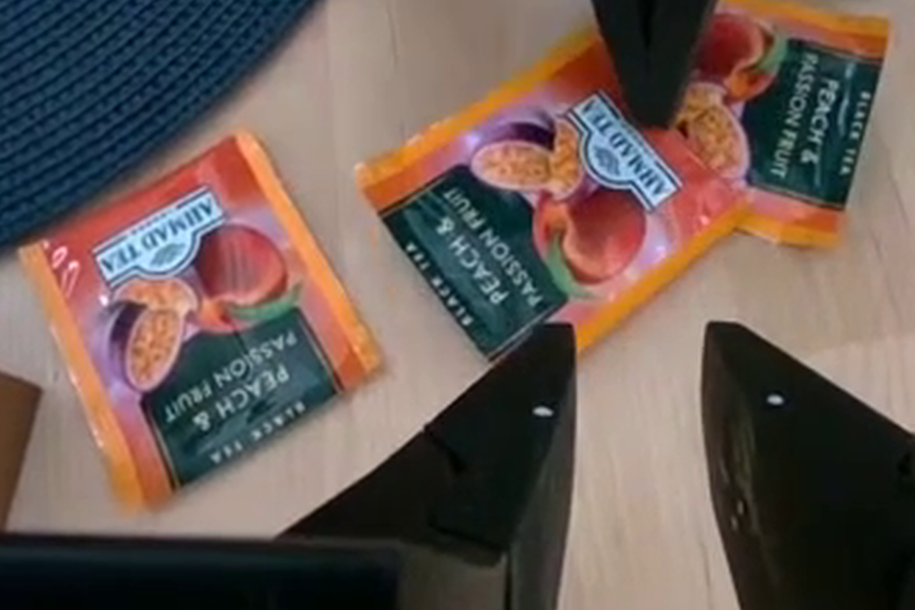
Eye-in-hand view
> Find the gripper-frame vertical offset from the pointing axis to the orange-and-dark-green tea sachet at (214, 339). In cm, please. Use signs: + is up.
-4.6
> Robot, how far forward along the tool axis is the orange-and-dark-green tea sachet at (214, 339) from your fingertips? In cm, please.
9.2
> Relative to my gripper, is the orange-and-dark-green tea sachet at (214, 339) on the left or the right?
left
